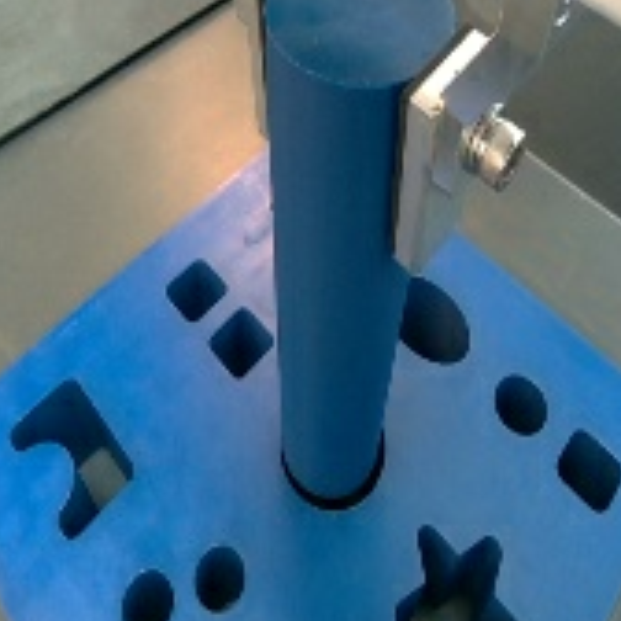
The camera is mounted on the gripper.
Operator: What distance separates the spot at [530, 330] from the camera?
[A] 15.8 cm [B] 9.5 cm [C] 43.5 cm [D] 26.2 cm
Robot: D
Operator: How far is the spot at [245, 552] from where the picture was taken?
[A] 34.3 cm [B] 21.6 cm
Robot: B
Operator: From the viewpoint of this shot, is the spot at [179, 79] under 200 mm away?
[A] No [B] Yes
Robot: A
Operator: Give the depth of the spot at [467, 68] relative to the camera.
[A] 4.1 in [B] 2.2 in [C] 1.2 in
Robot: A
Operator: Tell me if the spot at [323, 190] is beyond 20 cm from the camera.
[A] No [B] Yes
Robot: A
